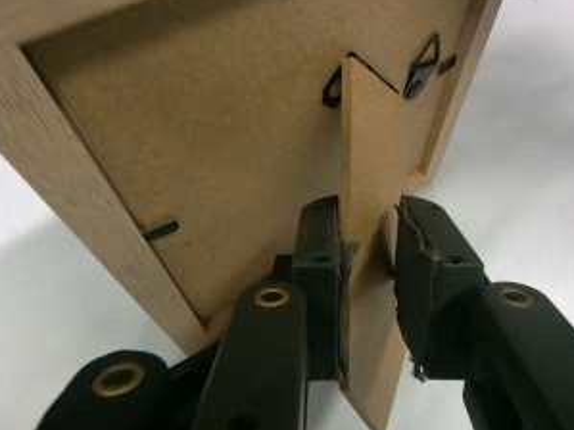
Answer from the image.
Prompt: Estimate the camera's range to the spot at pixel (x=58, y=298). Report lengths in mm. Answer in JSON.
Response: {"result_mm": 155}

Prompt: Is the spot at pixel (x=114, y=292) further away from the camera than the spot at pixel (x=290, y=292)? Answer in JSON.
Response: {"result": true}

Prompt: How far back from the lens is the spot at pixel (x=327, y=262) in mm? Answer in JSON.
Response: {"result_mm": 73}

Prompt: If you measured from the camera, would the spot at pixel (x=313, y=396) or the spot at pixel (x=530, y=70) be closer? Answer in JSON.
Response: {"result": "spot at pixel (x=313, y=396)"}

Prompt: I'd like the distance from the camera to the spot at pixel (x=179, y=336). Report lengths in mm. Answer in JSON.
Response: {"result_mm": 113}

